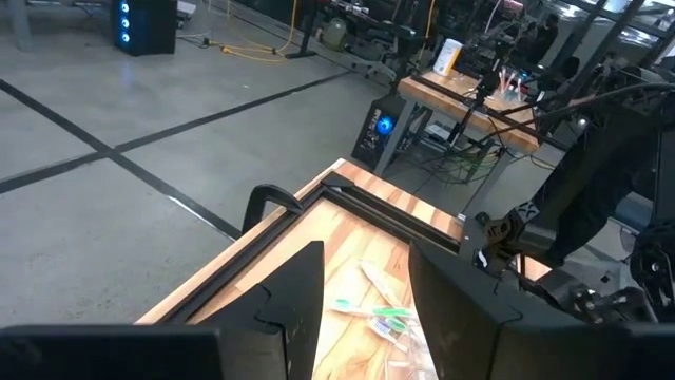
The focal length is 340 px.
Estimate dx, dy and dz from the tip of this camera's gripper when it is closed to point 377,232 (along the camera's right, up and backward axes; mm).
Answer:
(64, -60, -573)

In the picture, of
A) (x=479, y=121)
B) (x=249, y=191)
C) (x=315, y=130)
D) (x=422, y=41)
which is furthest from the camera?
(x=422, y=41)

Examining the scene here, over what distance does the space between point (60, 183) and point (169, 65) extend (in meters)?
1.736

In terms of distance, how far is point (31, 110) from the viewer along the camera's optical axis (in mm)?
1944

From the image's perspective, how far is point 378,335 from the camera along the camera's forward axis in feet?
1.619

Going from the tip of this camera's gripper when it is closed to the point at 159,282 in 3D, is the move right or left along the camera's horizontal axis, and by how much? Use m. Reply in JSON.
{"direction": "left", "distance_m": 0.730}

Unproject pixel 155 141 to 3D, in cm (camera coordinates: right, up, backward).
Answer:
(-111.9, 31.1, -206.6)

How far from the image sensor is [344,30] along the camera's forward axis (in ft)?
14.993

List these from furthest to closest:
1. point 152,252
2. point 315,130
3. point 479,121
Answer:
point 315,130 > point 479,121 > point 152,252

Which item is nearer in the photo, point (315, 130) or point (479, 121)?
point (479, 121)

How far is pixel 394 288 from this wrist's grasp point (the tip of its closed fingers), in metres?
0.497

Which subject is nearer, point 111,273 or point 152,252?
point 111,273

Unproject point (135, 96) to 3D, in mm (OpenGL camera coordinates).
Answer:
(-1448, 685, -2403)

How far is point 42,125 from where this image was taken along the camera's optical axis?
1.878 m

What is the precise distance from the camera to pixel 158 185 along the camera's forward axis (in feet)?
5.837

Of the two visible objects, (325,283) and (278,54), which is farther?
(278,54)

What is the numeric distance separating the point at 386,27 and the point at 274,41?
1.496 metres

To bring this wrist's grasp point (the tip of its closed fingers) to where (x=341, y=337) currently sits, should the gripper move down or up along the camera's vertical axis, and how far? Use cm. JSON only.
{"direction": "down", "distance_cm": 18.0}

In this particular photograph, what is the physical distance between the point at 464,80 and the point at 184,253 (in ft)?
6.469

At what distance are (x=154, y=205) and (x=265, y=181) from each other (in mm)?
634

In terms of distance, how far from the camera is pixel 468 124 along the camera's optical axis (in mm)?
1696

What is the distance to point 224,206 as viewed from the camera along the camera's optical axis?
1.813 m

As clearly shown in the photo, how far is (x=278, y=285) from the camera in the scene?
0.237 feet

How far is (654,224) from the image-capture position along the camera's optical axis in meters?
0.373

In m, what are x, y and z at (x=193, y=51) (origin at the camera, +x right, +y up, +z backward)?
(-1.463, 1.421, -3.398)

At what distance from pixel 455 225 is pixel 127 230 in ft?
4.621

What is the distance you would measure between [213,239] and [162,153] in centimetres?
73.8
